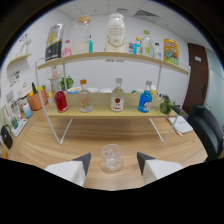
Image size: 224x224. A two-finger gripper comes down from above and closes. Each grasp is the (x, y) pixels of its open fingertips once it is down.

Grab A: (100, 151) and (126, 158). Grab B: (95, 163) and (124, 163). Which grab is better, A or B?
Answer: A

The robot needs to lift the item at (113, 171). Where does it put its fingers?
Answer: [[97, 158], [126, 159]]

